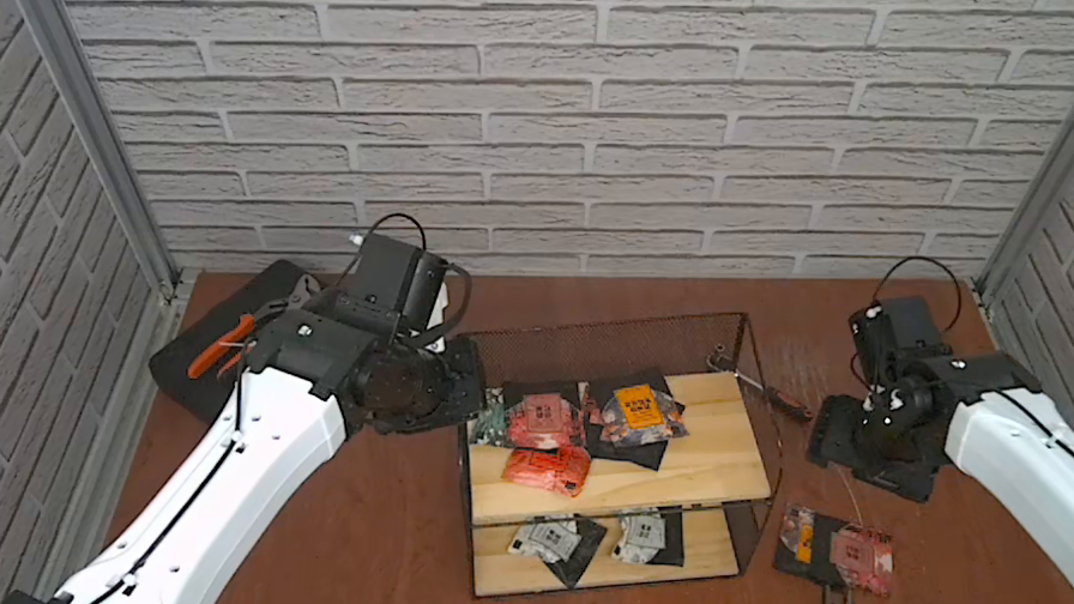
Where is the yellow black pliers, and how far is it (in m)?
(837, 601), 0.923 m
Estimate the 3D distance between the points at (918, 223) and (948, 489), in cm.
38.6
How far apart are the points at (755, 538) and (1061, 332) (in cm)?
55.1
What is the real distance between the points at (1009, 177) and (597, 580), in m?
0.757
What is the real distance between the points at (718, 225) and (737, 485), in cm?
48.3
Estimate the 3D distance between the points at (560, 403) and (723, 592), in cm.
28.1
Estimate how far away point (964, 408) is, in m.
0.600
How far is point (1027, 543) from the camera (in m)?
0.979
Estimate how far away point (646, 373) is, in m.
0.902
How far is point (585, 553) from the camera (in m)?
0.947
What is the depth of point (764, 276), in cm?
125.6
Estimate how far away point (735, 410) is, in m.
0.882
